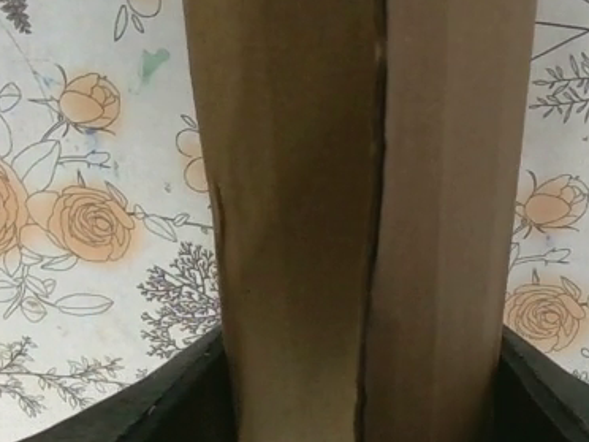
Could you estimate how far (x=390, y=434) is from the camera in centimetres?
10.9

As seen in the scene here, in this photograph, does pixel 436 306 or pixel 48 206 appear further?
pixel 48 206

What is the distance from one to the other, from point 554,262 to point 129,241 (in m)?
0.14

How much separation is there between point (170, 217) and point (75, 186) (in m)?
0.03

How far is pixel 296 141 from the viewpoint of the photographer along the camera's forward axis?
103 mm

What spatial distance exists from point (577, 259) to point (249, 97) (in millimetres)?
140

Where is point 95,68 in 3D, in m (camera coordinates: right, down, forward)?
(-0.057, -0.044, 0.206)

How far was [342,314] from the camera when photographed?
113 mm

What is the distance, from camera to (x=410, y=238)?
101mm

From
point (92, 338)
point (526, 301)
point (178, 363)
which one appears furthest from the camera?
point (92, 338)

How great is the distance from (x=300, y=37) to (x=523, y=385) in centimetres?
6.2

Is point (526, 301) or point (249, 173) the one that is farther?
point (526, 301)

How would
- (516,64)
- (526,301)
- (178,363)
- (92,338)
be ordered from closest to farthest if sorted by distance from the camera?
(516,64)
(178,363)
(526,301)
(92,338)

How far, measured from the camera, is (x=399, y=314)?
0.10 meters

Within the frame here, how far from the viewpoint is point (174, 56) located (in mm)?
200

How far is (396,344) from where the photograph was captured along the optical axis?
10.5cm

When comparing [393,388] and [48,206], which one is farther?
[48,206]

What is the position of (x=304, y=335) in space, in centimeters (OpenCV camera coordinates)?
(0.2, 2.0, 11.8)

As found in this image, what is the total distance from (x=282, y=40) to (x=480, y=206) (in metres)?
0.04

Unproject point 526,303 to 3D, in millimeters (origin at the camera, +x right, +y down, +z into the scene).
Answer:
(74, 26, 211)

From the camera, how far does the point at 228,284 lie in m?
0.12

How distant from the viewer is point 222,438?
124mm

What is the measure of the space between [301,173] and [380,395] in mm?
37
